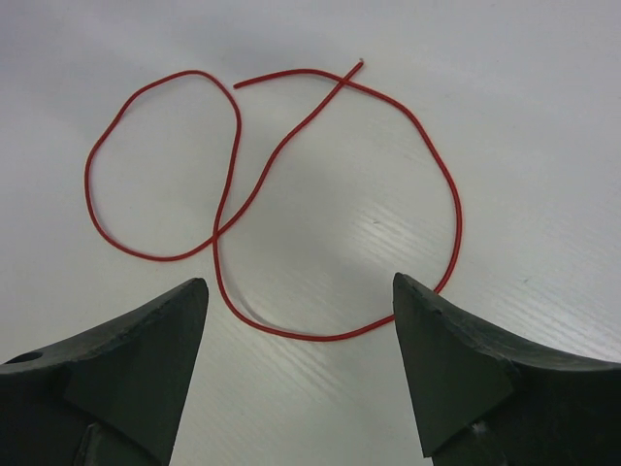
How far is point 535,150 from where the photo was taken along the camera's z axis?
21.6 centimetres

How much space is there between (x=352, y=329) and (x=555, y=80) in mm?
187

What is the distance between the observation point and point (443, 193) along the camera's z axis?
22.7 centimetres

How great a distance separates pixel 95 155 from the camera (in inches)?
12.30

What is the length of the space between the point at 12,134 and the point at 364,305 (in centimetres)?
35.3

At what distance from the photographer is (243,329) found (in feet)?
0.814

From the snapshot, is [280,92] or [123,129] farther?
[123,129]

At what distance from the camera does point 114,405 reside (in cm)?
7.9

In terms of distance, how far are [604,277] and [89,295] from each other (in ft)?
1.096

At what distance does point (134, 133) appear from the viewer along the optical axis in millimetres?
305

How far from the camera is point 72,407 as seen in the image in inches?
2.58

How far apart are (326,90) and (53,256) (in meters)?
0.251

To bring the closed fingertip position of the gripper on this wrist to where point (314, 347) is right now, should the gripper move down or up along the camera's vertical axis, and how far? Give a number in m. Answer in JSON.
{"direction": "down", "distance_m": 0.048}

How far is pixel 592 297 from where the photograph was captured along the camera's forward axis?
7.70 inches

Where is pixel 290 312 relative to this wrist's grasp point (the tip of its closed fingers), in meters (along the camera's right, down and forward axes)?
(-0.009, 0.029, 0.092)

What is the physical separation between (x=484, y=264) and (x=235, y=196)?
0.165m

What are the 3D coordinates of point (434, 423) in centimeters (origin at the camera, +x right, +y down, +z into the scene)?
(3.2, 5.0, 10.1)

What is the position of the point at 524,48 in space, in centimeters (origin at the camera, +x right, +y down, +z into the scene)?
(12.8, -11.3, 22.8)

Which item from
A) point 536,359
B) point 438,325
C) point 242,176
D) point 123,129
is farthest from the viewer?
point 123,129

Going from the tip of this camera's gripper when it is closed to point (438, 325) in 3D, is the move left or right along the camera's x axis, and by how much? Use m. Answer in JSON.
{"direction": "right", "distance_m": 0.037}

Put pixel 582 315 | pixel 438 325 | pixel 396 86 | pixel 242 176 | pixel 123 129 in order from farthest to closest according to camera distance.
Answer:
1. pixel 123 129
2. pixel 242 176
3. pixel 396 86
4. pixel 582 315
5. pixel 438 325

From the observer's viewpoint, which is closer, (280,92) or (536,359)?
(536,359)

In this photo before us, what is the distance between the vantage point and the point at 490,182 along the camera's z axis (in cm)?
22.0

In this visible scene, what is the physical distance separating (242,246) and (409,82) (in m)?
0.153

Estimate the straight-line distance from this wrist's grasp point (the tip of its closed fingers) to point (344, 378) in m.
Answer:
0.102

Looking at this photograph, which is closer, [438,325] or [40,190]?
[438,325]

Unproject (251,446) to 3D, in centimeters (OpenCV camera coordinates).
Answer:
(-3.7, 12.9, 23.3)
